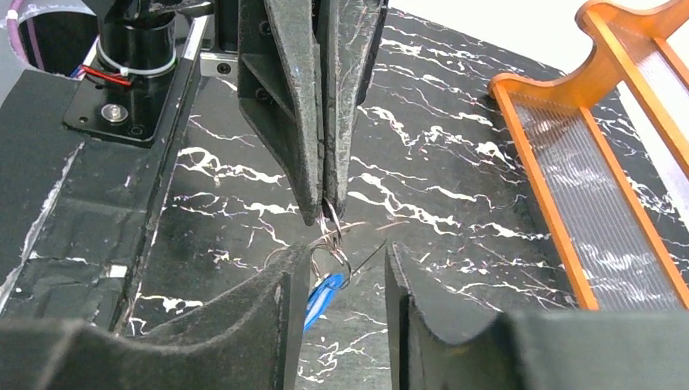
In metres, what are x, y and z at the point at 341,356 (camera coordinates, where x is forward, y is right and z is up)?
(0.335, -0.002, -0.125)

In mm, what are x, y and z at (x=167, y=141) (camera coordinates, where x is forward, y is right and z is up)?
(393, -156, 47)

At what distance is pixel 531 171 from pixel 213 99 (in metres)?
0.373

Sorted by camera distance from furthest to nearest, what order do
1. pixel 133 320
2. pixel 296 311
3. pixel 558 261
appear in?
pixel 558 261, pixel 133 320, pixel 296 311

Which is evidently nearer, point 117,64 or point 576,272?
point 117,64

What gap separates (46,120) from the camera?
14.30 inches

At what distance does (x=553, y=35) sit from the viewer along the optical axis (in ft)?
2.408

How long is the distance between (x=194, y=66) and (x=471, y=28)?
1.561ft

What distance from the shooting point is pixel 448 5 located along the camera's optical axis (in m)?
0.689

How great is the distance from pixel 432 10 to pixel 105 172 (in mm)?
552

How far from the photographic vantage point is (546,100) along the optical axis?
0.636 meters

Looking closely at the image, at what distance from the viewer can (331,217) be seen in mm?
150

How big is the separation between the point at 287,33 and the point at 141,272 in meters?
0.245

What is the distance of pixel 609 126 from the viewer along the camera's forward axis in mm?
703

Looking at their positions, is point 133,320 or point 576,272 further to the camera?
point 576,272

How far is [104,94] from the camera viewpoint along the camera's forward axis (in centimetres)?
39.1

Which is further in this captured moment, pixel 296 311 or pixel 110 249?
pixel 110 249

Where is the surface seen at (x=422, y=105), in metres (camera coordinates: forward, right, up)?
(0.554, 0.101, 0.115)

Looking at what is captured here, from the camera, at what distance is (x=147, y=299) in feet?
1.026

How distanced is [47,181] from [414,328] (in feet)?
1.150

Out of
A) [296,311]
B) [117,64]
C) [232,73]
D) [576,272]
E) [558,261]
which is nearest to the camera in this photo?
[296,311]

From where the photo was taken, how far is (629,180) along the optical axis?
0.636 metres

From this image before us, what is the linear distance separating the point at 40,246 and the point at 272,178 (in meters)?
0.182
